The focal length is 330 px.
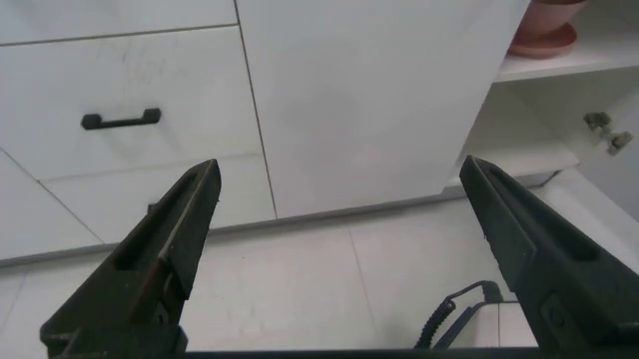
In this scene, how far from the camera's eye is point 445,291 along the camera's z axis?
28.83 inches

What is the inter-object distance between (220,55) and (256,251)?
500 mm

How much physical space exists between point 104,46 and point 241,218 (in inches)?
16.00

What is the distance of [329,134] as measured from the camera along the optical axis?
556mm

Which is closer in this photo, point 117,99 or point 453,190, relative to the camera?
point 117,99

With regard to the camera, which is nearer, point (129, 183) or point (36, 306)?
point (129, 183)

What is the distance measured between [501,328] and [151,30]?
586 mm

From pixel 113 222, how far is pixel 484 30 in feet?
2.380

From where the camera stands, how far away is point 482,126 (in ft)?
2.884

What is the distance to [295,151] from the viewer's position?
571 millimetres

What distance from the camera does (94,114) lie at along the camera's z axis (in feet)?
1.457

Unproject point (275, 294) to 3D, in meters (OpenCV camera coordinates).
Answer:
(-0.096, 0.243, 0.726)

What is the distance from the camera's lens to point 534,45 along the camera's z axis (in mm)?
568

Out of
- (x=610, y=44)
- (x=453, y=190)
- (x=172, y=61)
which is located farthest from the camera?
(x=453, y=190)

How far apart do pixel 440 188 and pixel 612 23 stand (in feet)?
1.601

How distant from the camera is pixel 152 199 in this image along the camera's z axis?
0.600m

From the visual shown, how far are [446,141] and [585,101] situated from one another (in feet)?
1.384

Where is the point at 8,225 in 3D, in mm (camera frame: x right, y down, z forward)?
(-568, 74, 590)

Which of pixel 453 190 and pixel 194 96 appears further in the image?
pixel 453 190

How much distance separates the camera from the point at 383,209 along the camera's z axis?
0.875 metres

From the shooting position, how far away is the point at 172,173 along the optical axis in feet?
1.830

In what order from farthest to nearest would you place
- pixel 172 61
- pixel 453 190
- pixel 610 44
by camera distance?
pixel 453 190, pixel 610 44, pixel 172 61

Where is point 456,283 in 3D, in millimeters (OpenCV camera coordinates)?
(318, 226, 745)
